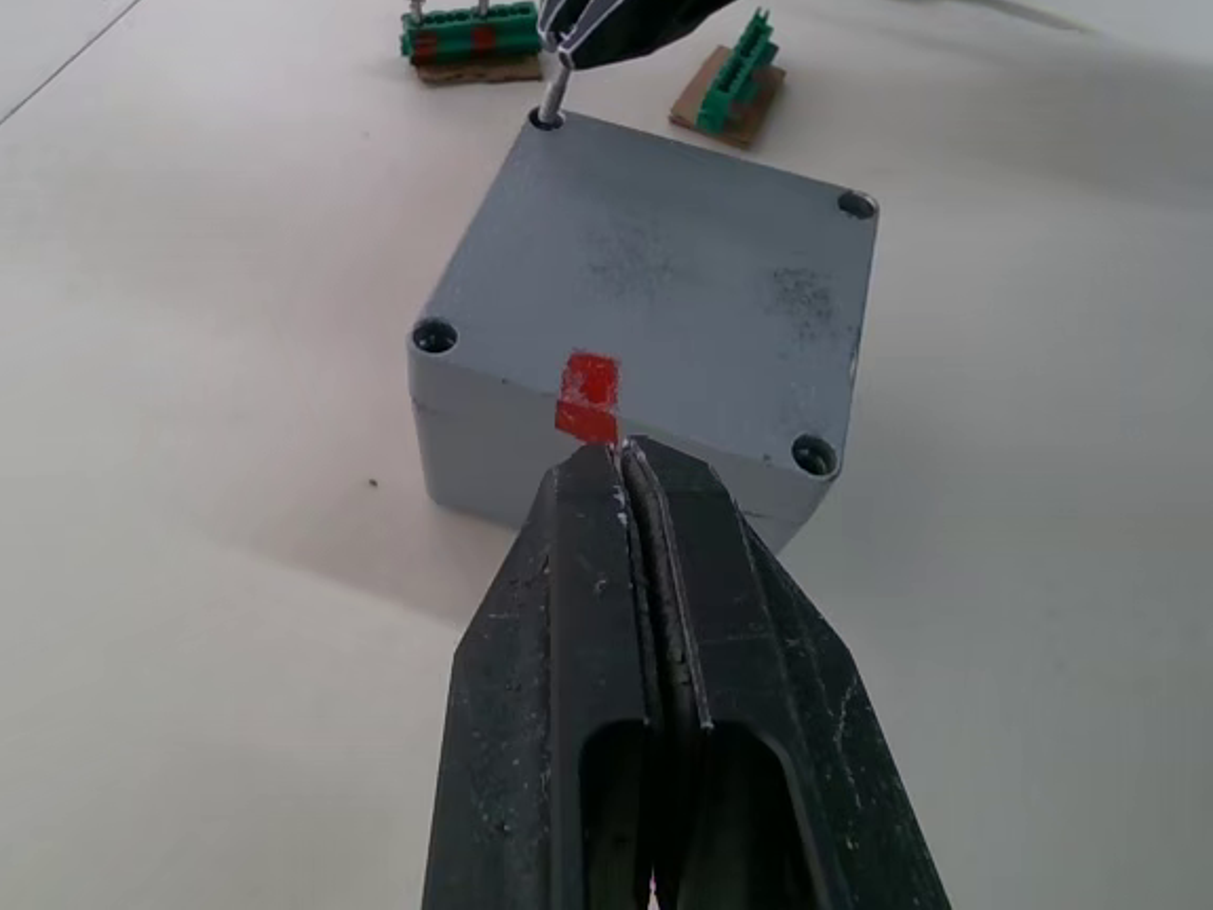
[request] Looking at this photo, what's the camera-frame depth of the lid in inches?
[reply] Roughly 5.9 in.
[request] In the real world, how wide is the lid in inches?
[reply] Roughly 2.9 in.
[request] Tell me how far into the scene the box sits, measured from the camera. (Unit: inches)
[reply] Roughly 6.3 in.
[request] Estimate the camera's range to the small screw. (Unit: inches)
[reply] Roughly 6.6 in.
